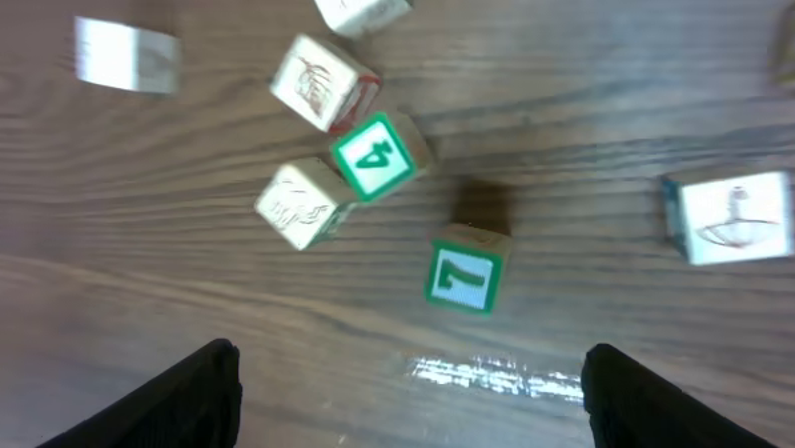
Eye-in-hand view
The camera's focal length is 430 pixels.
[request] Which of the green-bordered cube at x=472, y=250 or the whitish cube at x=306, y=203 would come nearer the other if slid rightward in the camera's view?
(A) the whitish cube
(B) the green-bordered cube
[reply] (A) the whitish cube
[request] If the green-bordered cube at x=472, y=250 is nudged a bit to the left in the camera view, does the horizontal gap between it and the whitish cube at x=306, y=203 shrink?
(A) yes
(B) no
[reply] (A) yes
